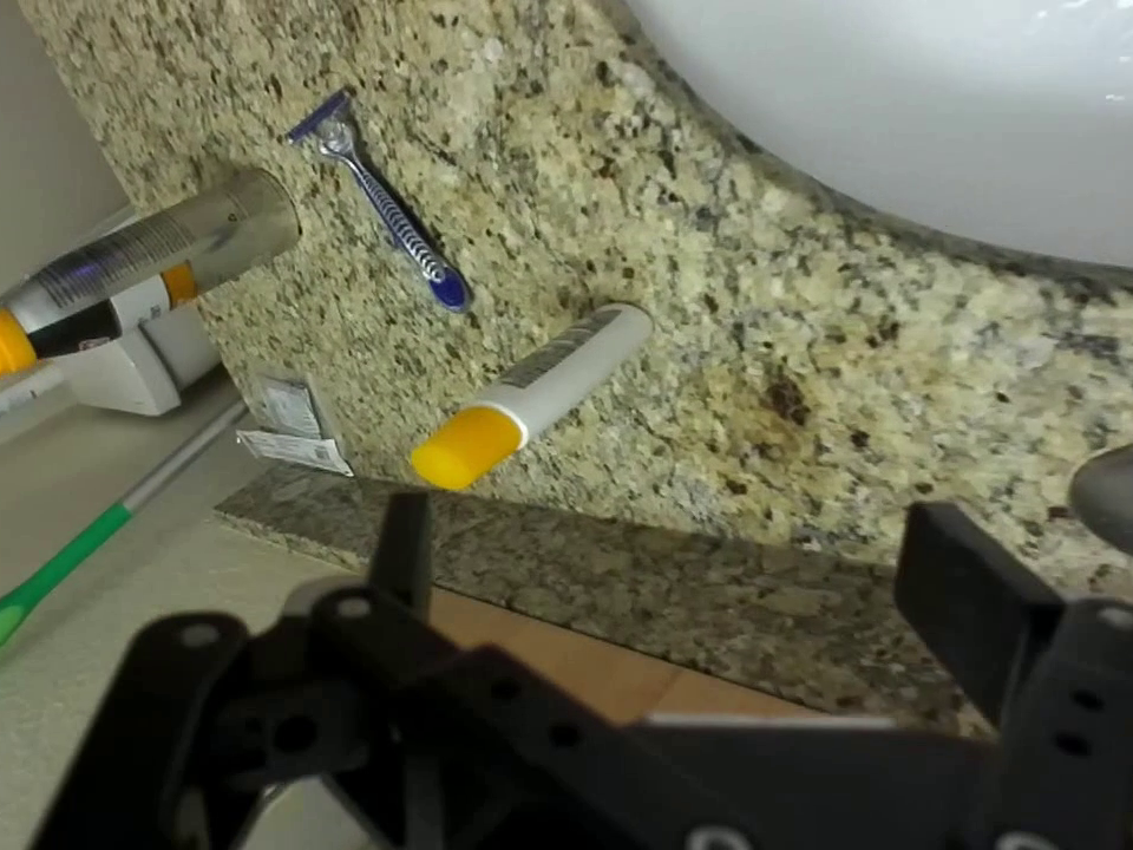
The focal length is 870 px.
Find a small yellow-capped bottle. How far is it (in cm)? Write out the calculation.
Location: (575, 367)
Edges: (511, 367), (555, 425)
Size in pixels = √((555 - 511)² + (425 - 367)²) = 73 px
Physical size ≈ 3.0 cm
Distance from the camera = focal length × physical size / size in pixels = 870 × 3.0 / 73 = 35.8 cm
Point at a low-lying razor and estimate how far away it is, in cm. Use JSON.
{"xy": [394, 213], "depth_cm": 44.3}
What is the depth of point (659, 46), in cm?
32.2
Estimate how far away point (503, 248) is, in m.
0.411
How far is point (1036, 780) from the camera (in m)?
0.078
